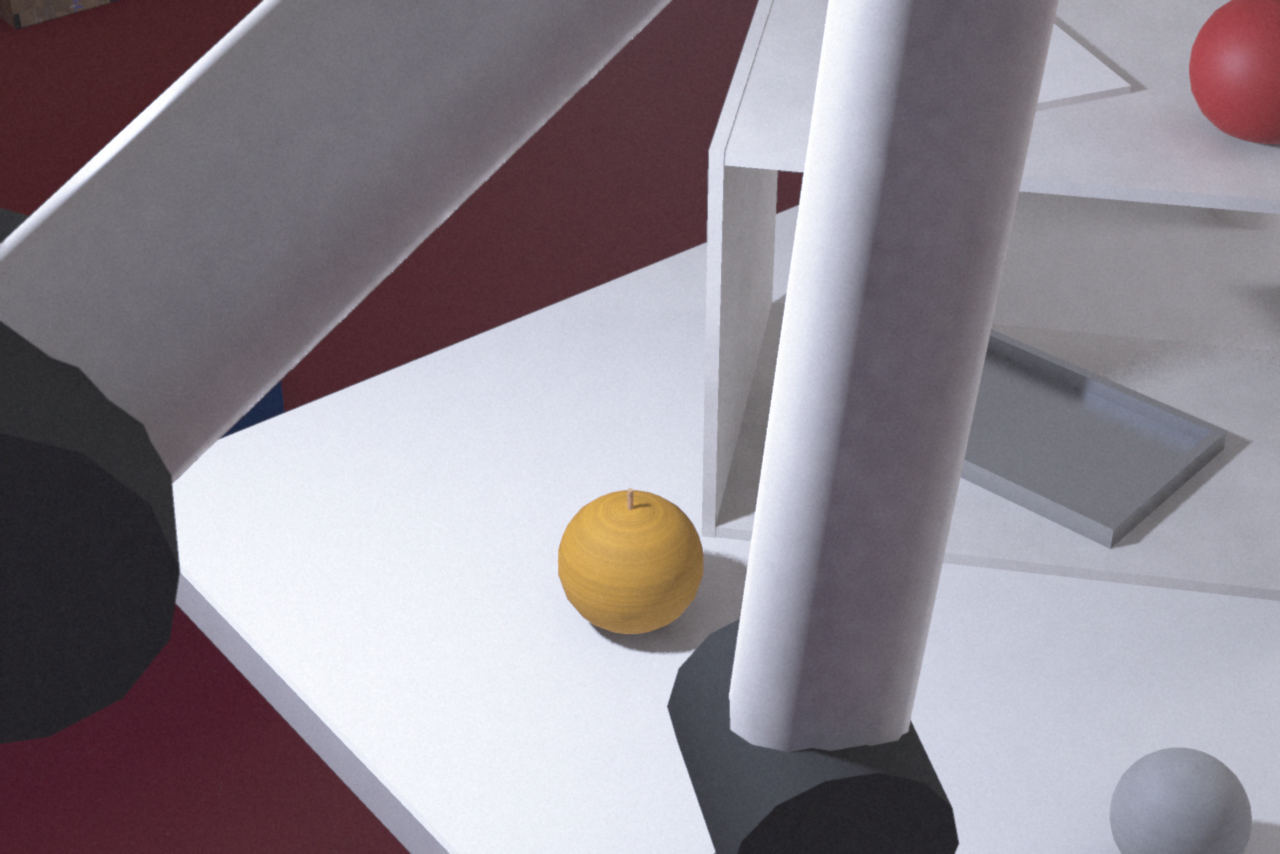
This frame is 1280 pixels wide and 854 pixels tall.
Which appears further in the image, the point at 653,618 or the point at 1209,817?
the point at 653,618

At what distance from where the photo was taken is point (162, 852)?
2150mm

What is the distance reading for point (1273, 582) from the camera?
102.1 centimetres

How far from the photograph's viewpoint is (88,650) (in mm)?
448

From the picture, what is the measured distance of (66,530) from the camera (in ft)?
1.41

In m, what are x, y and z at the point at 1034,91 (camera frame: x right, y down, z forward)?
(0.108, -0.092, 0.607)

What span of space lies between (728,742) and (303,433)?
446mm

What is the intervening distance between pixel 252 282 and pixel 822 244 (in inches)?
8.62

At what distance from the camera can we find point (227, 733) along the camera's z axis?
7.498 ft

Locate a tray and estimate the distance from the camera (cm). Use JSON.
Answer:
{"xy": [1078, 443], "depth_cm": 110.5}

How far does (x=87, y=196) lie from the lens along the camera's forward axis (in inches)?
18.01

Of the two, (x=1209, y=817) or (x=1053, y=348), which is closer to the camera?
(x=1209, y=817)

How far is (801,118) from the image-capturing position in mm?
963

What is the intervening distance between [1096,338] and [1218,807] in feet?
1.29

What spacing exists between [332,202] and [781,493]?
0.835 ft

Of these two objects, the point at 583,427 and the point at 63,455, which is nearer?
the point at 63,455

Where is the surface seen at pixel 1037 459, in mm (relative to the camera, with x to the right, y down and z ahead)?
(196, 16, 1094)

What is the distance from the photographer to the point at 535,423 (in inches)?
44.70
